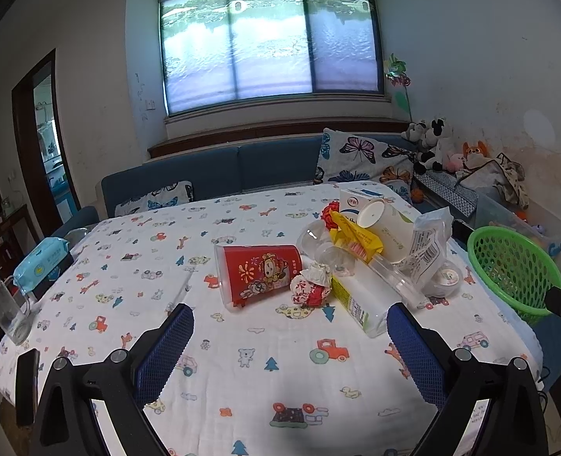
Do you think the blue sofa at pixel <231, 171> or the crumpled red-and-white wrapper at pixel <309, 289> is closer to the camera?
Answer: crumpled red-and-white wrapper
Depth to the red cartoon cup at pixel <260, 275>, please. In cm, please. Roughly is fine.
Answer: 30
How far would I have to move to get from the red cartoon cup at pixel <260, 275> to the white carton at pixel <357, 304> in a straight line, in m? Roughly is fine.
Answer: 0.13
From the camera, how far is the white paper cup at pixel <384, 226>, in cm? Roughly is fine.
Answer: 29
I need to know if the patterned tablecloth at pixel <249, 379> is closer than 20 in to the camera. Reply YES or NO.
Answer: YES
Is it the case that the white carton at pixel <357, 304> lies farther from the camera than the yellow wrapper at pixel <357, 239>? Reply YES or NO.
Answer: NO
